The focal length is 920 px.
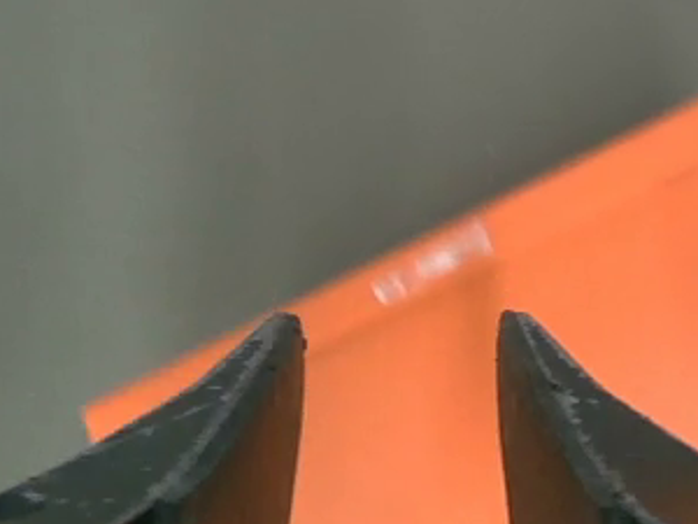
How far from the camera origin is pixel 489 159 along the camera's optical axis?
397 millimetres

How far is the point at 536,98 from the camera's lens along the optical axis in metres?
0.397

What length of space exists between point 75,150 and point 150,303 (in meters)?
0.084

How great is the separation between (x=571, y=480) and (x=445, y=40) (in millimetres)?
348

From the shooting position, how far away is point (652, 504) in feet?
0.252

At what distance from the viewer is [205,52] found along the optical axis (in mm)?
432

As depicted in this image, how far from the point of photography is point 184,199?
0.423 metres

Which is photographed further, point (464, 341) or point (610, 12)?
point (610, 12)

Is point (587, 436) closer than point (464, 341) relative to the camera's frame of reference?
Yes

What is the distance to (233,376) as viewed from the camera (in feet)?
0.379

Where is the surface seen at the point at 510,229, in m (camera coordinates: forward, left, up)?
(0.243, -0.044, 0.009)

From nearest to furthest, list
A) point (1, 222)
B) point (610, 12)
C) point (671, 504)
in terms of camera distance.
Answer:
point (671, 504) → point (610, 12) → point (1, 222)

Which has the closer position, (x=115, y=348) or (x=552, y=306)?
(x=552, y=306)

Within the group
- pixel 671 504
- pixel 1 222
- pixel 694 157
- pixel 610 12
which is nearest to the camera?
pixel 671 504

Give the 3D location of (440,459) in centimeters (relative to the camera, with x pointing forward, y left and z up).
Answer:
(24.2, -2.5, -5.2)

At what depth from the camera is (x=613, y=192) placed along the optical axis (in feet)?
0.782

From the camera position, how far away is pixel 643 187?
0.237 meters

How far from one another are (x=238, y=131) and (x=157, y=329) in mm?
96

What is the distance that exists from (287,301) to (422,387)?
169mm

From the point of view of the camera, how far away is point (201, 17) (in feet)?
1.430

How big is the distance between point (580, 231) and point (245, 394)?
0.497 feet

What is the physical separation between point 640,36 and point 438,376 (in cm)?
22.4

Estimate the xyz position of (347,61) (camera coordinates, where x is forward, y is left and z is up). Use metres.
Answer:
(0.417, 0.000, 0.092)
